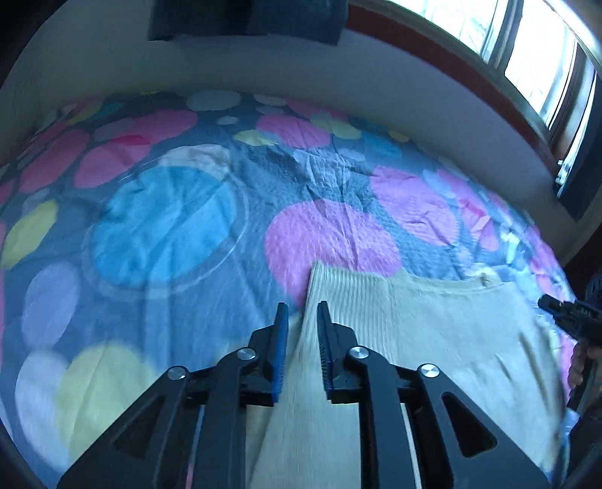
Of the two, the surface at column 376, row 171 and the surface at column 425, row 170, which one is farther back? Use a full sentence. Answer: Of the two, the surface at column 376, row 171 and the surface at column 425, row 170, the farther is the surface at column 425, row 170.
Of the two, the surface at column 448, row 173 and the surface at column 453, row 252, which one is farther back? Use a full sentence. Answer: Of the two, the surface at column 448, row 173 and the surface at column 453, row 252, the farther is the surface at column 448, row 173.
Of the two, the surface at column 373, row 337 and the surface at column 180, row 110, which one is farther back? Use a full sentence. Answer: Of the two, the surface at column 373, row 337 and the surface at column 180, row 110, the farther is the surface at column 180, row 110.
Please tell me the depth of the surface at column 294, row 275 as seen from the camera. (in metres) A rough figure will do. Use a full sentence. Answer: The image puts the surface at column 294, row 275 at a depth of 0.18 meters.
What's the 3D distance the surface at column 448, row 173 to the surface at column 453, row 252? (in metres) A rough figure will do. Use a full sentence. Answer: A string stretched from the surface at column 448, row 173 to the surface at column 453, row 252 would measure 0.29 meters.
If you stretched a string from the surface at column 376, row 171 straight to the surface at column 373, row 337, how long would it be? (in metres) A rough figure will do. Use a full sentence. Answer: The estimated distance from the surface at column 373, row 337 to the surface at column 376, row 171 is 0.25 meters.
